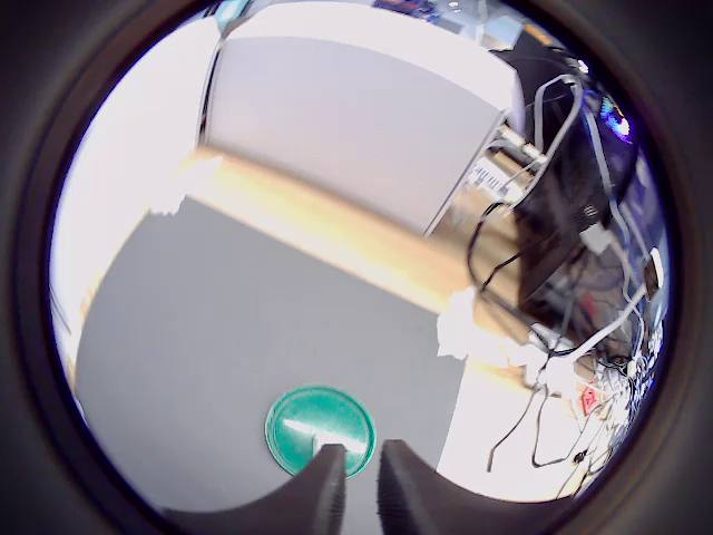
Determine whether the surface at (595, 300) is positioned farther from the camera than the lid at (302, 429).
Yes
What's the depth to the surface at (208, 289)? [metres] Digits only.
0.256
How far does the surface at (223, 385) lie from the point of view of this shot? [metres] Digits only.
0.214
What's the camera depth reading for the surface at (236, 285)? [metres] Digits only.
0.267
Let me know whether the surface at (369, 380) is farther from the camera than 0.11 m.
Yes
